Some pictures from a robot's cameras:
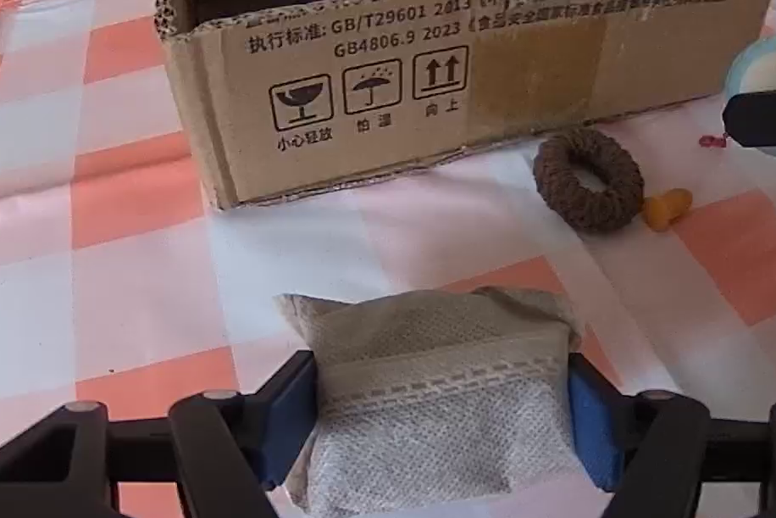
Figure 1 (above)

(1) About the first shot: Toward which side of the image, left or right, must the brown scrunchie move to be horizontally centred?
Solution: left
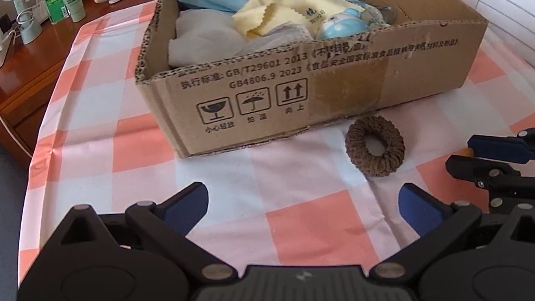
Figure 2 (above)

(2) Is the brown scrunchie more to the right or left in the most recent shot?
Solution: right
